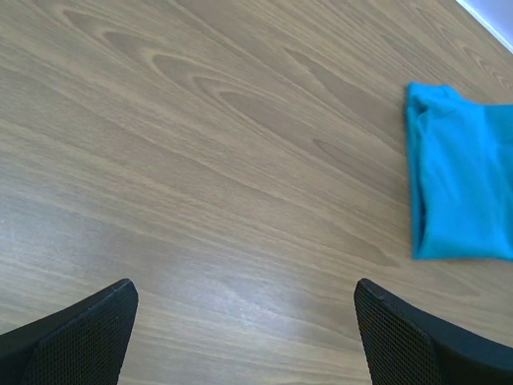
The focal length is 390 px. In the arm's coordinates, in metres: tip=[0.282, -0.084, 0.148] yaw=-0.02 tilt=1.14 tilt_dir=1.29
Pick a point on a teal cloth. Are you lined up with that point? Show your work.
Teal cloth: at (489, 164)
Where the gripper would land, going straight down: (154, 302)
Error right in the picture ≈ 0.397 m
Error up in the picture ≈ 0.172 m
Picture right, in the arm's axes = (cos(yaw), sin(yaw)) = (cos(-0.02), sin(-0.02)) = (1.000, -0.020)
Picture up, in the arm's axes = (-sin(yaw), cos(yaw)) = (0.020, 1.000)
Move = error right · picture right + error up · picture up = 0.397 · (1.000, -0.020) + 0.172 · (0.020, 1.000) = (0.400, 0.164) m
New position = tip + move = (0.282, -0.084) + (0.400, 0.164) = (0.682, 0.080) m
Length of the move = √(0.400² + 0.164²) = 0.432 m
Lined up (within 0.02 m)? 0.432 ≥ 0.02, so no
